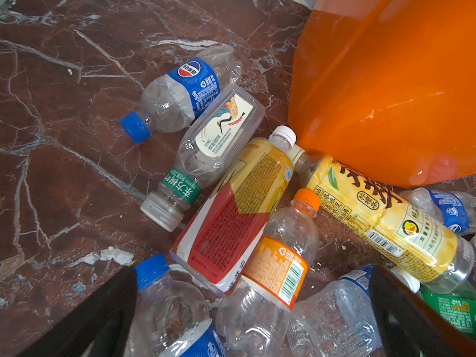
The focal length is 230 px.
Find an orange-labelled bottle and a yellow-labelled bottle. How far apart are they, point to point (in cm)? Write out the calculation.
Orange-labelled bottle: at (277, 265), depth ≈ 21.9 cm
Yellow-labelled bottle: at (386, 221), depth ≈ 26.2 cm
Difference in the image plane ≈ 12.9 cm
Depth difference = 26.2 − 21.9 = 4.3 cm
Distance = √(difference in the image plane² + depth difference²) = √(12.9² + 4.3²) = 13.6 cm
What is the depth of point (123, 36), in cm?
32.9
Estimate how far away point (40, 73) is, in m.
0.279
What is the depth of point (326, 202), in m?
0.282
